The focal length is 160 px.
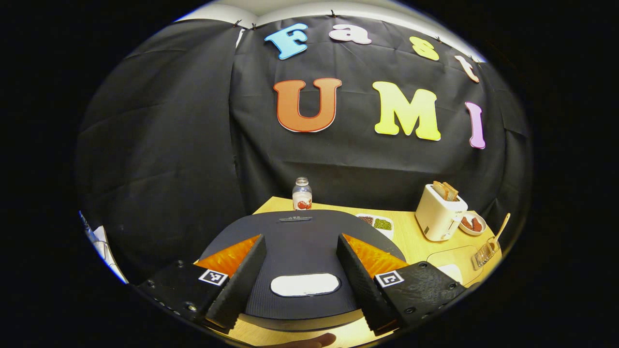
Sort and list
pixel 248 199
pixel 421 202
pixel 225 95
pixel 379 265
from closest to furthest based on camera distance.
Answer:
pixel 379 265 < pixel 421 202 < pixel 225 95 < pixel 248 199

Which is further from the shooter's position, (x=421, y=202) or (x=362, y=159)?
(x=362, y=159)

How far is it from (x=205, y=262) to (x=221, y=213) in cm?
78.5

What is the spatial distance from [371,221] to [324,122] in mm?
513

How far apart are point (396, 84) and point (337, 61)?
12.24 inches

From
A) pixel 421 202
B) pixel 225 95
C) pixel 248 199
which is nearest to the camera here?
pixel 421 202

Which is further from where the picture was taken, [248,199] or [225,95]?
[248,199]

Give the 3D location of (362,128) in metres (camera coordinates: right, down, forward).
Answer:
(0.234, -0.239, 0.627)

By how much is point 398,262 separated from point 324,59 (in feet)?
2.835

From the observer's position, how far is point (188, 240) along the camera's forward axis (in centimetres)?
54.4

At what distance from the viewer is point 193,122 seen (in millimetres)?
515

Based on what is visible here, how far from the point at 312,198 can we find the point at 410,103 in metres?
0.732

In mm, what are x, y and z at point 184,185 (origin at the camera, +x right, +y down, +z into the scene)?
(-578, 53, 535)

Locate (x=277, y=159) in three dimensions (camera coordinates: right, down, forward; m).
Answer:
(-0.158, -0.092, 0.741)

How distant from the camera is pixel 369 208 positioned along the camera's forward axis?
0.719 m

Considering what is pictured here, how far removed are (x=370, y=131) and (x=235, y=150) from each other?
680 millimetres

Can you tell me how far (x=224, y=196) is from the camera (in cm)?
72.6

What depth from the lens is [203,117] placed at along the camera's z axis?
0.554 meters

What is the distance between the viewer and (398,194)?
2.170ft

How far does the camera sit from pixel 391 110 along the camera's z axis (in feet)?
1.881

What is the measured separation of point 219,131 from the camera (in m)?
0.646

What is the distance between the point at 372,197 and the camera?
70.0 centimetres

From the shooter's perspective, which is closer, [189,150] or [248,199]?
[189,150]
